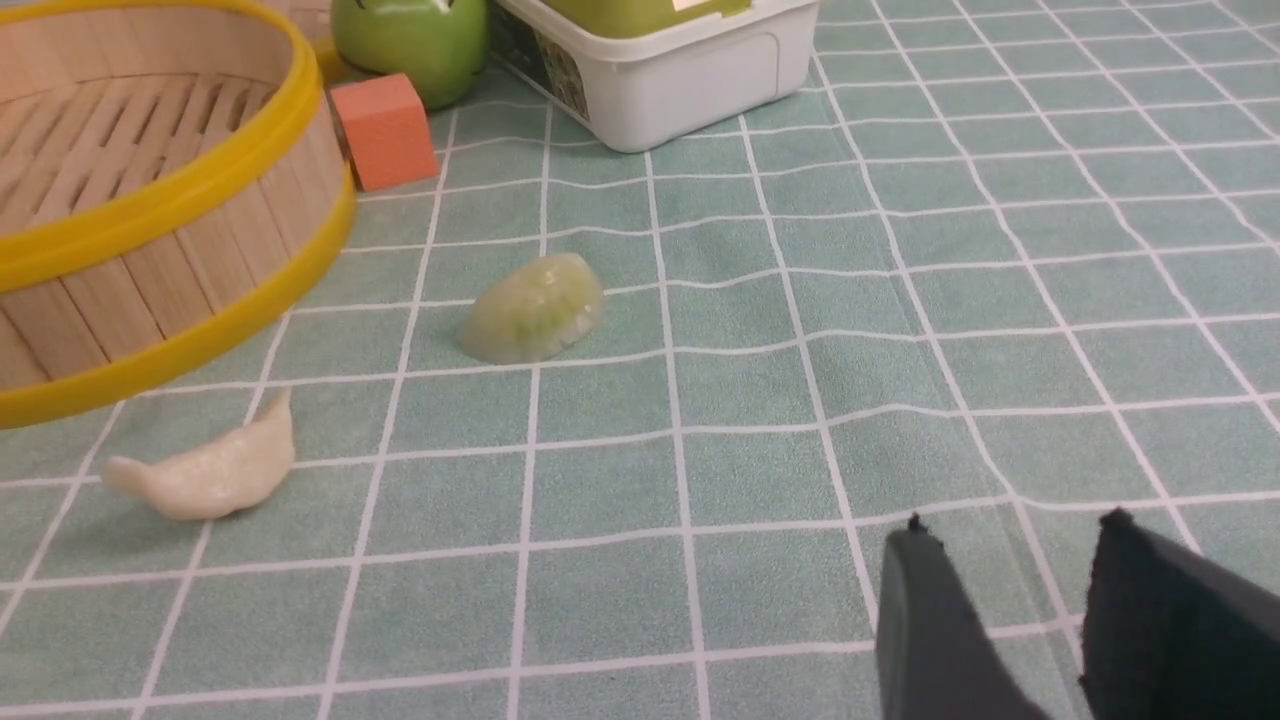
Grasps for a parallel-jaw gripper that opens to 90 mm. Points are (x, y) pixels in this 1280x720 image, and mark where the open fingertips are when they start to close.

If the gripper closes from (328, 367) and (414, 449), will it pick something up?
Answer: No

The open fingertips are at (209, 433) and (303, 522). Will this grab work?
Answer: Yes

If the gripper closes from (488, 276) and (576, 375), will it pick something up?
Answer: Yes

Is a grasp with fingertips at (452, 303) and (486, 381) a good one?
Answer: No

